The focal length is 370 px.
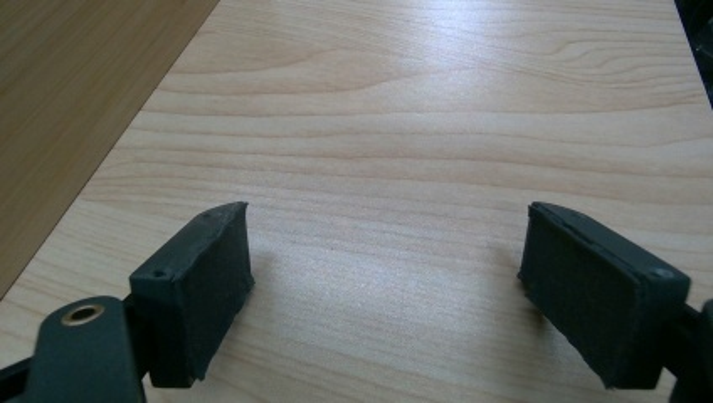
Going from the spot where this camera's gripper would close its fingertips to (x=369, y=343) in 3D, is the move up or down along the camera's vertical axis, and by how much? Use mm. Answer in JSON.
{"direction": "down", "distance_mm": 30}

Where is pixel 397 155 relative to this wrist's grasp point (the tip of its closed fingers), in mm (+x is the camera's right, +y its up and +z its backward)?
(5, 22, -10)

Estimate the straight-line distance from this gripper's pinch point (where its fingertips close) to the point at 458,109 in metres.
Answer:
0.052

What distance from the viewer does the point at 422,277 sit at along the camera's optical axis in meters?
0.102

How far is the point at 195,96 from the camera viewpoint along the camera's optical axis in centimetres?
13.6

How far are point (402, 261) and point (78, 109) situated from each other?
108 mm

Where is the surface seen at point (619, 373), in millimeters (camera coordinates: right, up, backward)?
(45, -29, -62)

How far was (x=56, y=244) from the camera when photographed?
4.23 inches

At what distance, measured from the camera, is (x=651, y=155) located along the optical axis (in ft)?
0.399

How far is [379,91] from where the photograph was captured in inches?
5.38

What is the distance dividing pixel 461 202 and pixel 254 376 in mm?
76

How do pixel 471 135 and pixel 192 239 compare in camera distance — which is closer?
pixel 192 239

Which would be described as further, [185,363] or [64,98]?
[64,98]

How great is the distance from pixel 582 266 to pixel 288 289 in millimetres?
70

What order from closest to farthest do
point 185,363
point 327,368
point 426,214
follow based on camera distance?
point 185,363 < point 327,368 < point 426,214

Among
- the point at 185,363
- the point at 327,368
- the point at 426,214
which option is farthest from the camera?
the point at 426,214

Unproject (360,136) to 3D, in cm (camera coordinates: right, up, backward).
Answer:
(0.2, 2.2, -12.7)

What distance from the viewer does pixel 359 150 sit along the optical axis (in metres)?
0.124

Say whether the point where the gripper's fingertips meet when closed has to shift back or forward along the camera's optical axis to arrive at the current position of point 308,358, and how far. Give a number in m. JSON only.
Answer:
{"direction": "back", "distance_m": 0.020}

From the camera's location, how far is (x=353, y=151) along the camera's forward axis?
0.405ft

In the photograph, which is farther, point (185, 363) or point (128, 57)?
point (128, 57)

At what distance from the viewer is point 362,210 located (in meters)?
0.113

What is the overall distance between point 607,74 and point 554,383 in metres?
0.117

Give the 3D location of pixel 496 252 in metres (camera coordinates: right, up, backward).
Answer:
(0.041, -0.015, -0.106)

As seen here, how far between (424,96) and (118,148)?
0.109 m

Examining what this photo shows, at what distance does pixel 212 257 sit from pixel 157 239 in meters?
0.051

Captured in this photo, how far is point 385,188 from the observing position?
0.381 feet
